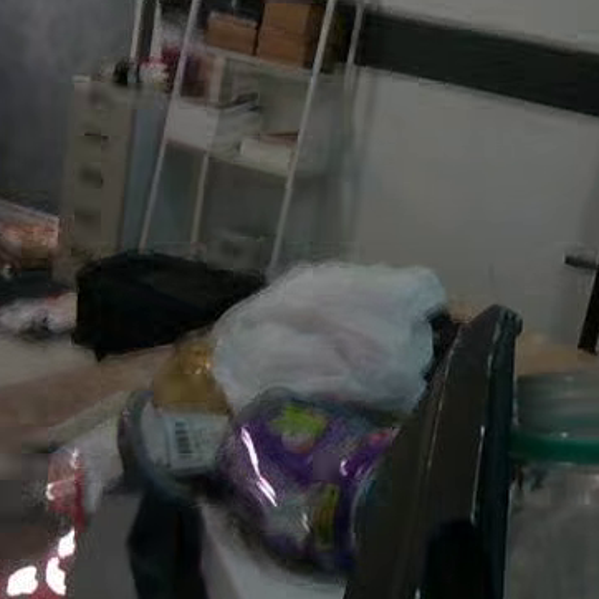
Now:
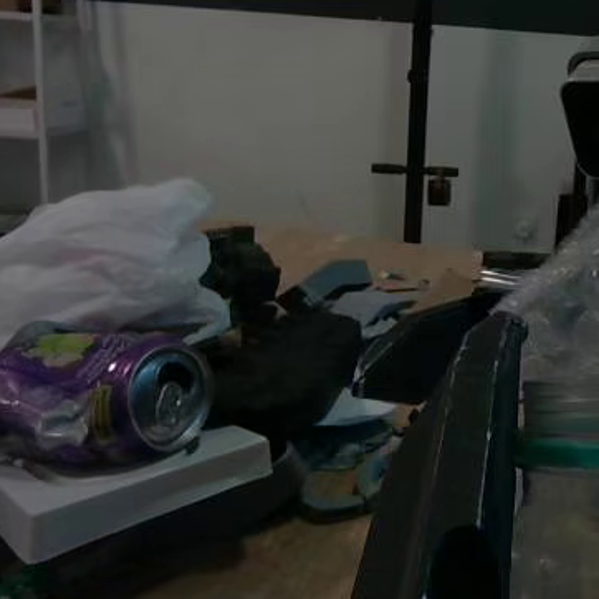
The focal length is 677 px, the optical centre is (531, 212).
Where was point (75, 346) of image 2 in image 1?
[309, 425]
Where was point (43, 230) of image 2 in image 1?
[301, 296]
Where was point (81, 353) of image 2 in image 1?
[314, 434]
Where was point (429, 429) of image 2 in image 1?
on the gripper
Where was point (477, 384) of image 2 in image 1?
on the gripper
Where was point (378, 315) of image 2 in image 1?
hidden
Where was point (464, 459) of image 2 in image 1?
on the gripper
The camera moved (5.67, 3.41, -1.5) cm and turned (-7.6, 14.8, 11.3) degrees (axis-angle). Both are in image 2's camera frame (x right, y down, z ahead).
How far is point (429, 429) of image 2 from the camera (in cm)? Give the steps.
Match in image 1: it moves with the camera, so can't triangulate
Depth by eye ≈ 7.7 cm
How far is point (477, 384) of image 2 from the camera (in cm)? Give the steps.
Match in image 1: it moves with the camera, so can't triangulate
Depth by eye ≈ 8.2 cm
